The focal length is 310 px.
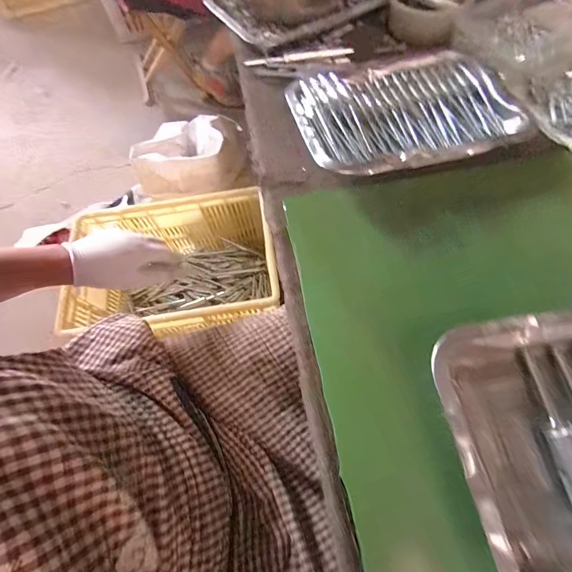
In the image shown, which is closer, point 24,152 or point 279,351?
point 279,351

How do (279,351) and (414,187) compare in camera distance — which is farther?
(279,351)

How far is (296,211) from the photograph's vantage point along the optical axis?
37.0 centimetres

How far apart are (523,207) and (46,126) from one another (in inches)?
67.93

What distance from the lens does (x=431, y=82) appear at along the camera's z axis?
0.401 m

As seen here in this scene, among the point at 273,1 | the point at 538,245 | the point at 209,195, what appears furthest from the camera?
the point at 209,195

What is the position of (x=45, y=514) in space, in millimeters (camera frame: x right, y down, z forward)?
(-124, 118, 160)

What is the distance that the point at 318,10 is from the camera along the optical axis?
42.8cm

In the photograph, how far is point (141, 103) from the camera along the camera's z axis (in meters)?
1.282

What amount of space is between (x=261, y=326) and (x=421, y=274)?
0.705ft

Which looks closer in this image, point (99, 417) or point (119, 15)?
point (99, 417)

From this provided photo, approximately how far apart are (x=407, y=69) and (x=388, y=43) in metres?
0.098

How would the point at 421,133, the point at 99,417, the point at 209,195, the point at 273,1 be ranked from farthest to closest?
1. the point at 209,195
2. the point at 273,1
3. the point at 421,133
4. the point at 99,417

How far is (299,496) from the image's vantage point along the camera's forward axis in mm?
369

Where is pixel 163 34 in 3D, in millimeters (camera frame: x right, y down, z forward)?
(-443, -907, 1123)

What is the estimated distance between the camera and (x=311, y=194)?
14.28 inches

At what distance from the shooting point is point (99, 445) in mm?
213

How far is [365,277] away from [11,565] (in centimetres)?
36.9

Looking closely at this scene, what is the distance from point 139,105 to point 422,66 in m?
1.262

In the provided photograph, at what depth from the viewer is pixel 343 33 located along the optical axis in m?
0.478

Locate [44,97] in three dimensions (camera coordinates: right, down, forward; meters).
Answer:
(-1.049, -0.820, 1.353)

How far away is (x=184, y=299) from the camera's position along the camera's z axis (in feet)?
2.923

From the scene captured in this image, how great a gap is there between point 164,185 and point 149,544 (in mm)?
807
